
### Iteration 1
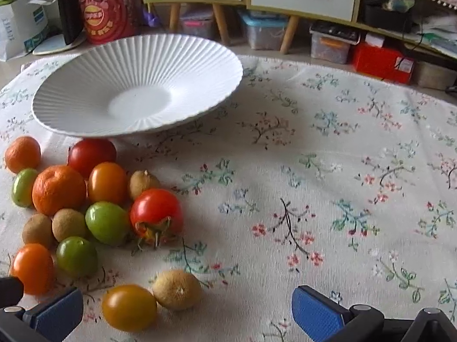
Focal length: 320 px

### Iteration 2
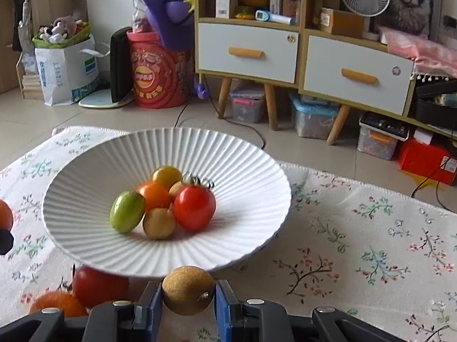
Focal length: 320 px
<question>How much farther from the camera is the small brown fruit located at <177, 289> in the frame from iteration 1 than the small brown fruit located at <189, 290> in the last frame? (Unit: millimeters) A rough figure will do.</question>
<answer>41</answer>

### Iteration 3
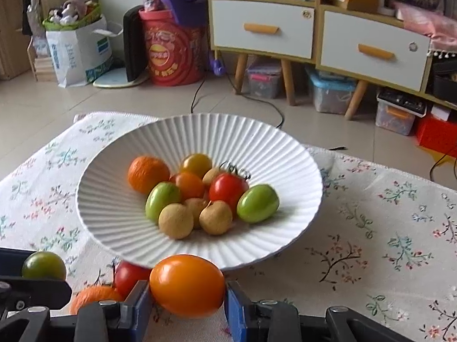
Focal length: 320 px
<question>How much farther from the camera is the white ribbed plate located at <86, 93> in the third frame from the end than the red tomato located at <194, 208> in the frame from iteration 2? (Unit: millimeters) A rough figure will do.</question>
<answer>66</answer>
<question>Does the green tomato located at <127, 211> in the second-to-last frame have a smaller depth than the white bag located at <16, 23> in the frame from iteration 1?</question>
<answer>Yep</answer>
